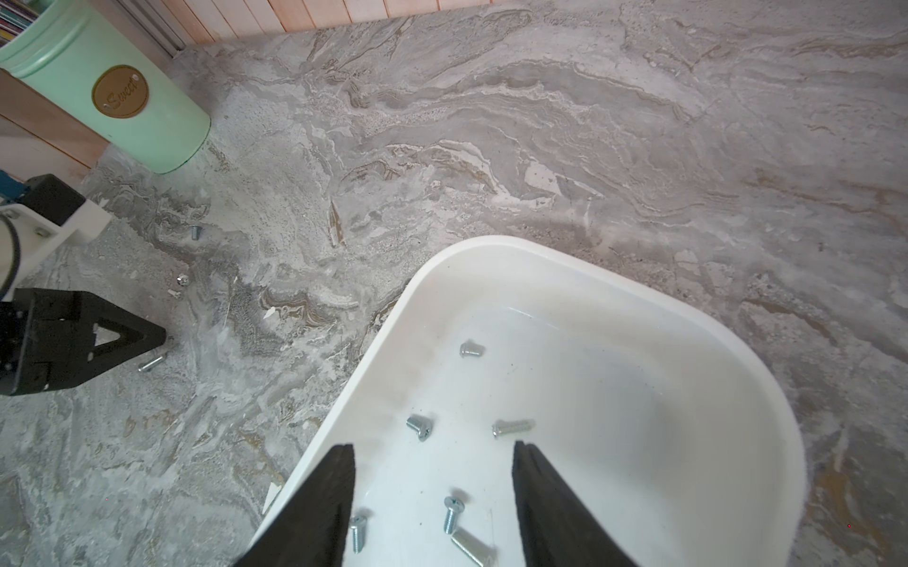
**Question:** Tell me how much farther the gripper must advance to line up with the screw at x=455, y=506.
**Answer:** Close to 48 mm.

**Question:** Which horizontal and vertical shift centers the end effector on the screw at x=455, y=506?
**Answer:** 11 mm right and 106 mm down, roughly.

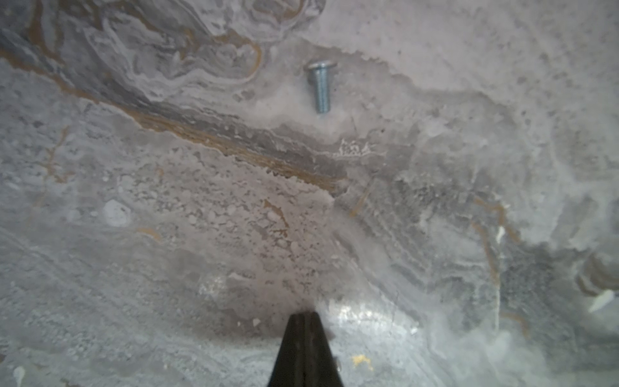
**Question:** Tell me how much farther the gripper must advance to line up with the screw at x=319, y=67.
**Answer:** Close to 22 mm.

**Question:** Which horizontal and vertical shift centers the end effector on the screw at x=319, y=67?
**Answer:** 5 mm right and 92 mm up, roughly.

